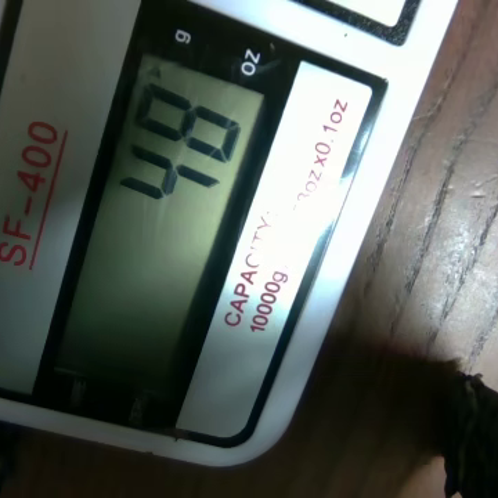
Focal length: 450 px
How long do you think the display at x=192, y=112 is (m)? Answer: 0.053 m.
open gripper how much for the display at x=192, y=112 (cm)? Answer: 1.9 cm.
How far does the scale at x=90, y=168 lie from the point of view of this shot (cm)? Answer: 7.0 cm.
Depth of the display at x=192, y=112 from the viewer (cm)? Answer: 7.0 cm.
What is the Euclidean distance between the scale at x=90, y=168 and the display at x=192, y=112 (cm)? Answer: 1.8 cm.
